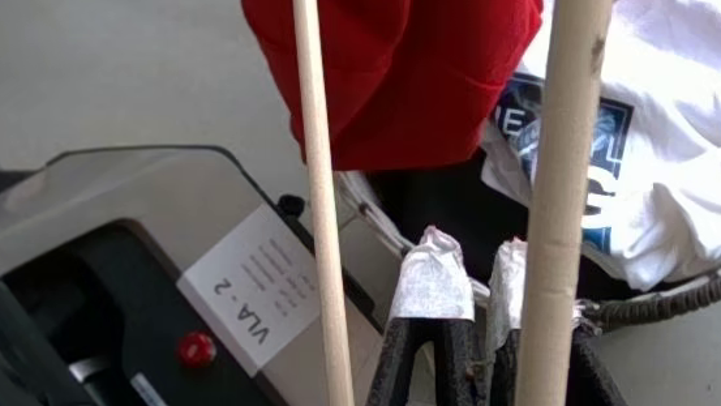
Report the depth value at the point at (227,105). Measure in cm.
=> Approximately 102.3 cm.
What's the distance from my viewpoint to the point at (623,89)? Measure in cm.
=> Roughly 56.4 cm from the viewpoint.
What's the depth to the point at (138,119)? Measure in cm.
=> Maybe 103.4 cm.
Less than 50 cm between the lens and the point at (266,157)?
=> nope
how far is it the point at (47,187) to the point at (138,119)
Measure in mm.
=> That's roughly 295 mm.
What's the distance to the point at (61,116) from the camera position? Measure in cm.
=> Close to 105.1 cm.
